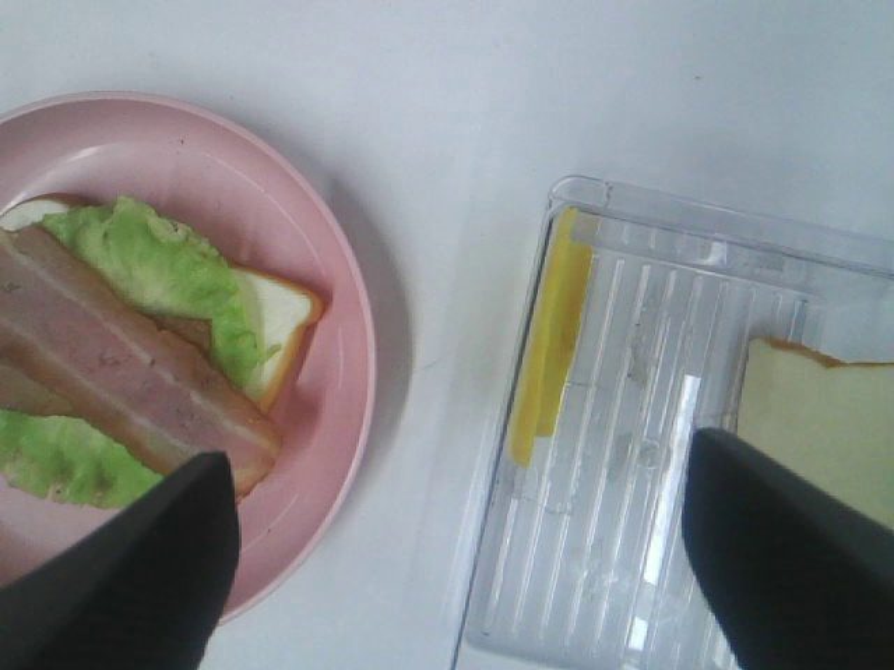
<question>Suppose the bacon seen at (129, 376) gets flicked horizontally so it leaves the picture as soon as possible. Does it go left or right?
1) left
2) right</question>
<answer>1</answer>
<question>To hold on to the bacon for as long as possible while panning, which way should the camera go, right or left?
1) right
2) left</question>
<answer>2</answer>
